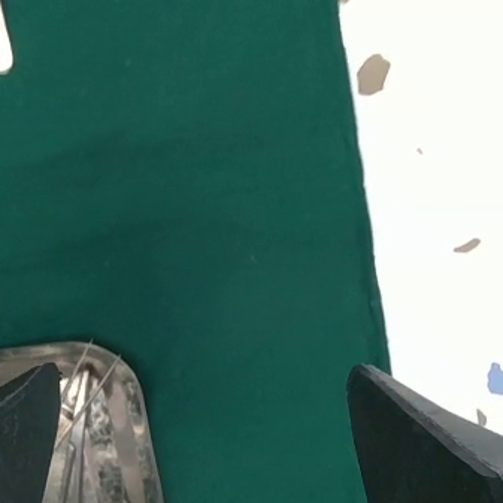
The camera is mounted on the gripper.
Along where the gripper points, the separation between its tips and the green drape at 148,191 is 0.140 metres.
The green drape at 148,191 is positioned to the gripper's left.
